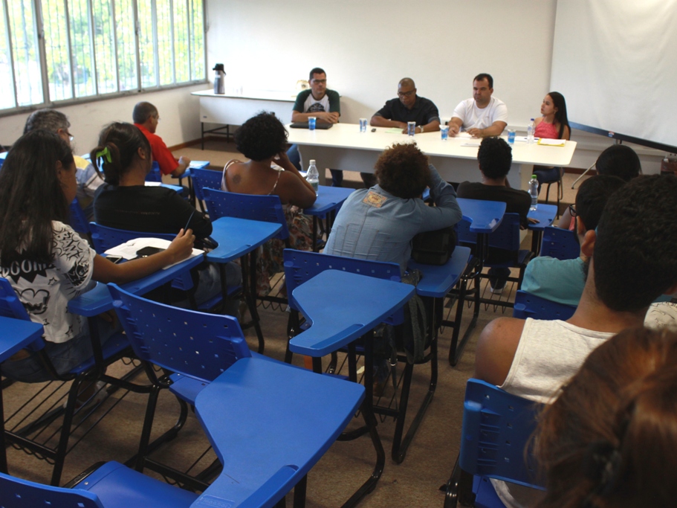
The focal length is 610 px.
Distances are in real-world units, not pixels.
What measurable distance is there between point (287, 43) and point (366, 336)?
285 inches

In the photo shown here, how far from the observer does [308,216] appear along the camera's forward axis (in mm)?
3391

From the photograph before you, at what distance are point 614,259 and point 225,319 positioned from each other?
862mm

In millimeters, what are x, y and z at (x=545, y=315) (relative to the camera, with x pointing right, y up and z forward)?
(667, -199, 1957)

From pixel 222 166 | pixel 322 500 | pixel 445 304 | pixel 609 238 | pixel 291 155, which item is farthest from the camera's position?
pixel 222 166

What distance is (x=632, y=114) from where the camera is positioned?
6.08 m

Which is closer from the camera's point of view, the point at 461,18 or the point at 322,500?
the point at 322,500

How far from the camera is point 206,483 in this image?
6.27 ft

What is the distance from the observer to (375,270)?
206 cm

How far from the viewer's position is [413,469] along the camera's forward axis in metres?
2.20

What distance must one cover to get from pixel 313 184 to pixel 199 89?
226 inches

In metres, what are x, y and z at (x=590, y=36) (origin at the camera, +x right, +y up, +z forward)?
(2.67, 2.31, 6.45)

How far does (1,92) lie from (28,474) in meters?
4.87

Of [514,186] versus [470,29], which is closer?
[514,186]

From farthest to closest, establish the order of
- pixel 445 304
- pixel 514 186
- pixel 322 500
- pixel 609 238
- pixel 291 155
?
pixel 291 155 → pixel 514 186 → pixel 445 304 → pixel 322 500 → pixel 609 238

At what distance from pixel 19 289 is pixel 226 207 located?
1.35m

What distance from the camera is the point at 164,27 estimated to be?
799 cm

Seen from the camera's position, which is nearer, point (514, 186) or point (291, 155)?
point (514, 186)

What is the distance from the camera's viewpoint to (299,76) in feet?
27.6

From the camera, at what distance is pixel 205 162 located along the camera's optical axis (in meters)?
4.80

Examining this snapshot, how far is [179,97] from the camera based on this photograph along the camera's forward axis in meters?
8.36

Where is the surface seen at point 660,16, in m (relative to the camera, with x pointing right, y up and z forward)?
(2.99, 2.21, 5.65)

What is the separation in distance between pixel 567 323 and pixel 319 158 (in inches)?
172
